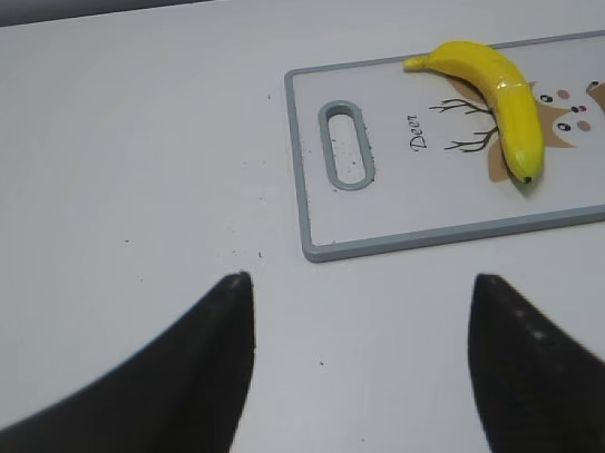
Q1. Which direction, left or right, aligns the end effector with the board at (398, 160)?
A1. right

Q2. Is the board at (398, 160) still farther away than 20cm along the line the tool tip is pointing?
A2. Yep.

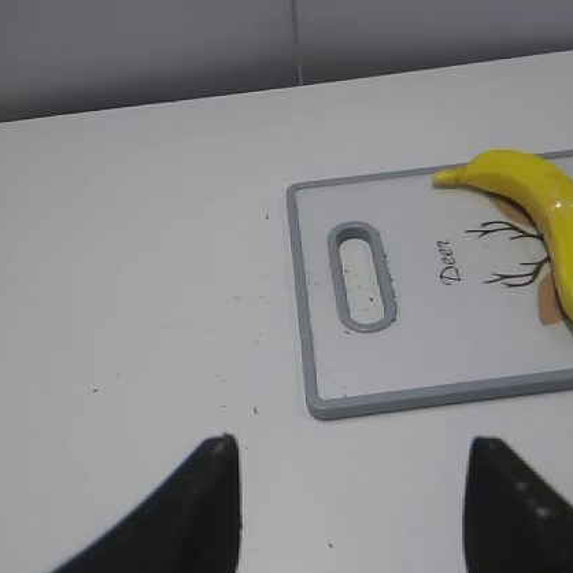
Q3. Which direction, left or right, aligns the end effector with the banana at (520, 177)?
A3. right

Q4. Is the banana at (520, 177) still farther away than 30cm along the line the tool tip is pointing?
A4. Yep.

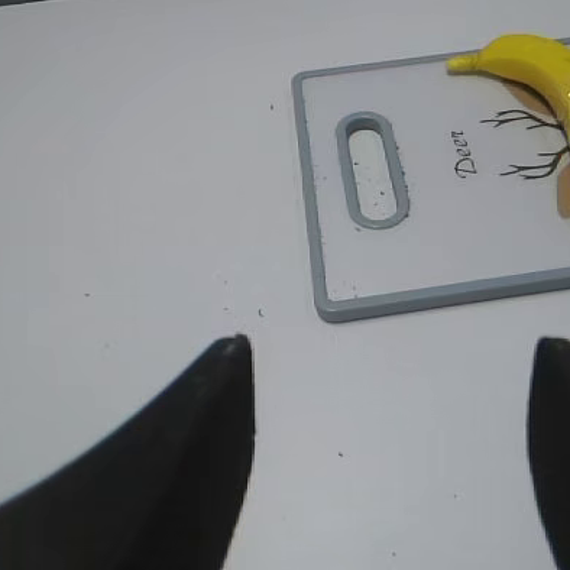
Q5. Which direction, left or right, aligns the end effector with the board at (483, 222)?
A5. right

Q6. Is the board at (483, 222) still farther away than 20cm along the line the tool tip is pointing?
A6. Yep.

